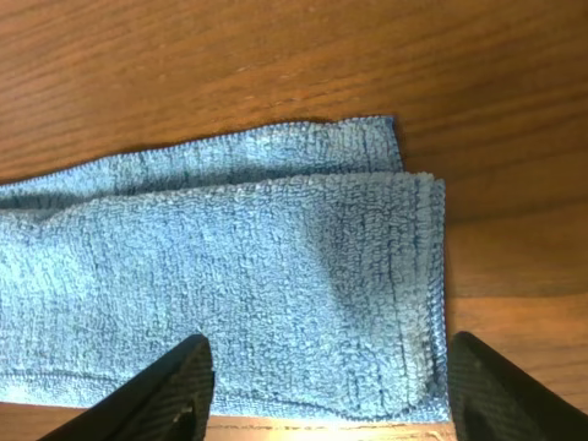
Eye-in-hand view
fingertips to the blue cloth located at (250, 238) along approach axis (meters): 0.071
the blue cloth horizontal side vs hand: left
